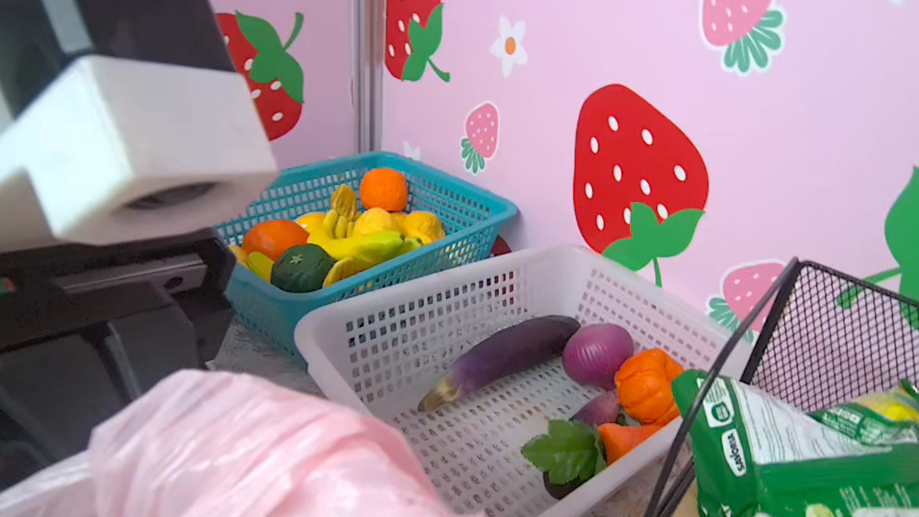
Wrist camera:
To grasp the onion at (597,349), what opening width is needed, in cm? Close to 5.7 centimeters.
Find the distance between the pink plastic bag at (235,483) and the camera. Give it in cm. About 9.4 centimeters from the camera.
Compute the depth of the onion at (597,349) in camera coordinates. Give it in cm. Depth: 53.9 centimeters.
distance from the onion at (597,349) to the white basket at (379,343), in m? About 0.213 meters, straight-line.
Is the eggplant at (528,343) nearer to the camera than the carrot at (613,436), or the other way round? The carrot is closer.
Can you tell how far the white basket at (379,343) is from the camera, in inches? 19.2 inches.
